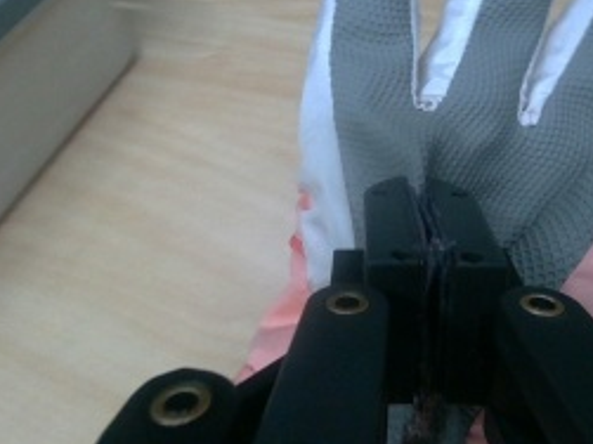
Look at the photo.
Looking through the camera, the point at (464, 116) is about 12 centimeters away.
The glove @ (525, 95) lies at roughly 12 centimeters from the camera.
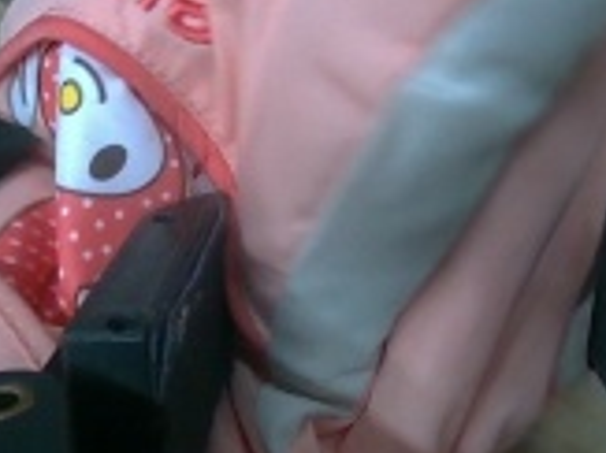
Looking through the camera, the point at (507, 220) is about 8 centimeters away.
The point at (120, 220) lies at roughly 9 centimeters from the camera.
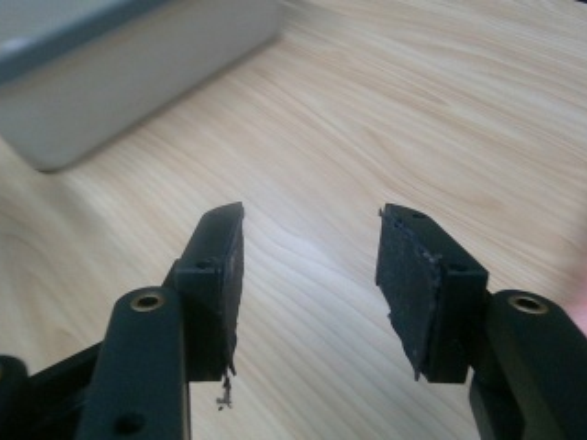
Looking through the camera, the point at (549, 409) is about 5 centimeters away.
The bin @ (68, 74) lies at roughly 23 centimeters from the camera.
